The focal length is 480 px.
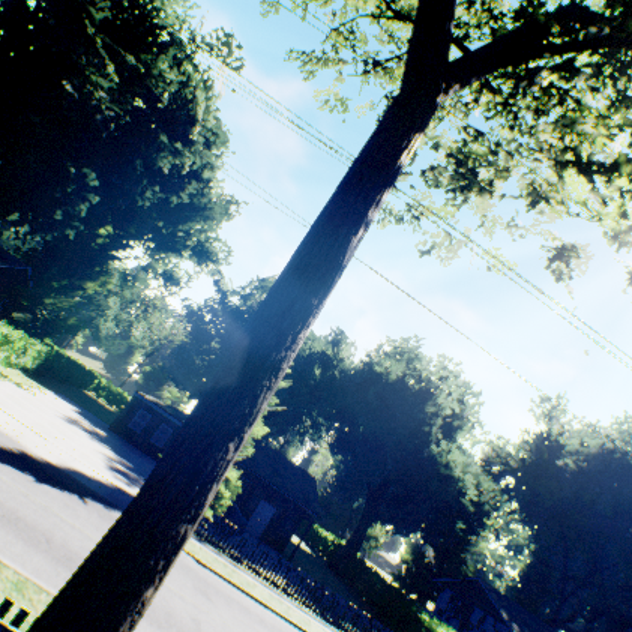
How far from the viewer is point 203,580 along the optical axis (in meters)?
15.5

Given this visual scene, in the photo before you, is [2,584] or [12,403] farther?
[12,403]

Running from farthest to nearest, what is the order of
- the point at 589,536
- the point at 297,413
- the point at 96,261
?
the point at 589,536 > the point at 297,413 > the point at 96,261

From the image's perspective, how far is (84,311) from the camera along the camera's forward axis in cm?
7774

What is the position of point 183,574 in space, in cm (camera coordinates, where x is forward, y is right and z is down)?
(1478, -411, 799)

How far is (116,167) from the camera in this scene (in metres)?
43.7

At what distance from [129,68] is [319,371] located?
109ft

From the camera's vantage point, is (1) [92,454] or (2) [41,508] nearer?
(2) [41,508]

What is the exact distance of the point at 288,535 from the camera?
33.2 metres

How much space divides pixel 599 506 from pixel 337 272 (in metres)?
70.5

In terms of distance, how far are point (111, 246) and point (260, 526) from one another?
100ft

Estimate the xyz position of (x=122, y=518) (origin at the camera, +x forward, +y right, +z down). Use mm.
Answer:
(3620, -1473, 1537)

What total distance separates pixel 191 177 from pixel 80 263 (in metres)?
13.1

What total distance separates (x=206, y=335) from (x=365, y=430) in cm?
2577

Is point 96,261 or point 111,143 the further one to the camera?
point 96,261

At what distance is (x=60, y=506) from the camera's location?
1332 centimetres

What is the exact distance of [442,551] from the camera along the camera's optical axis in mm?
64594

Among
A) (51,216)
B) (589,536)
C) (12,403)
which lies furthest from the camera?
(589,536)

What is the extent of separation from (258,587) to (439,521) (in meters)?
23.5

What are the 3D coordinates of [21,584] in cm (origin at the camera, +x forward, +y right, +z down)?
(811, -502, 458)

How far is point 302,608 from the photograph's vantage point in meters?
20.6

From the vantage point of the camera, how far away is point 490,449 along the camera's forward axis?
233 feet

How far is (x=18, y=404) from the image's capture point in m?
23.1
